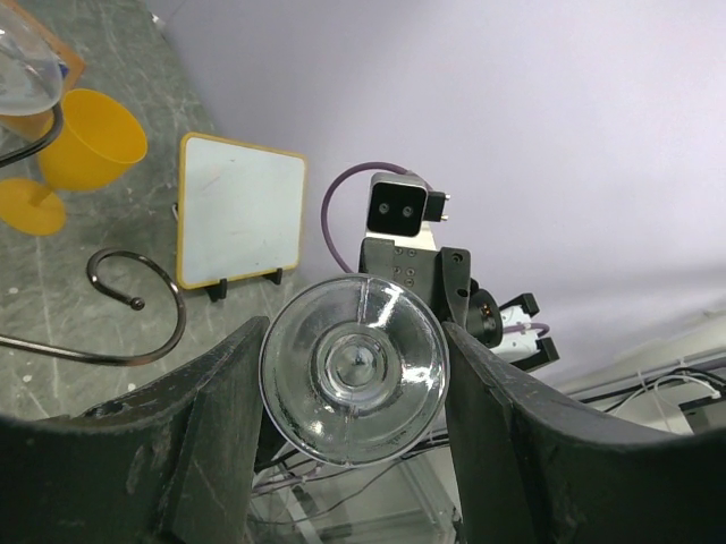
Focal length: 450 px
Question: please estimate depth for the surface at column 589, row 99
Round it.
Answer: 27 in

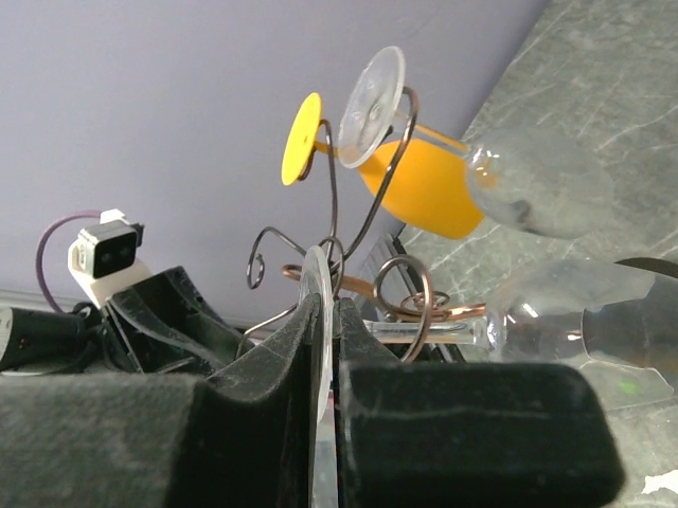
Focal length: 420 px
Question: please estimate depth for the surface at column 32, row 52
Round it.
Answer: 20 in

